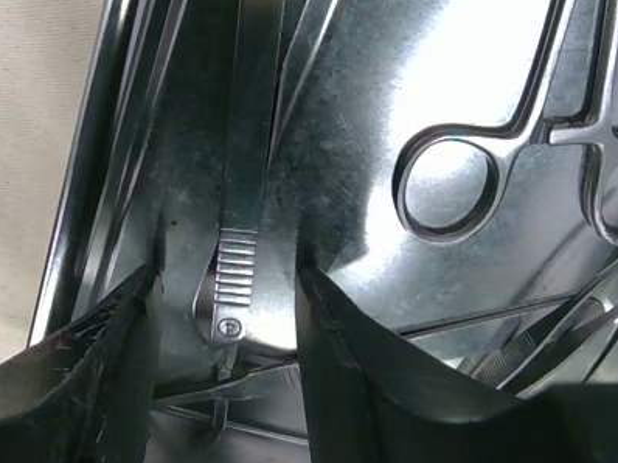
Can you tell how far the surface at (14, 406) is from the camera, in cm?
6.8 cm
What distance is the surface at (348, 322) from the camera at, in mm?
108 mm
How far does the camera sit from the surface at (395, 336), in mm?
103 mm
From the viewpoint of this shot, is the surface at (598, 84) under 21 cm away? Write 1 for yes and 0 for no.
1
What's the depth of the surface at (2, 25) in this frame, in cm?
11.7 cm
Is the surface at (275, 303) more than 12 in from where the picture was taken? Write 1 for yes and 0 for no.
0
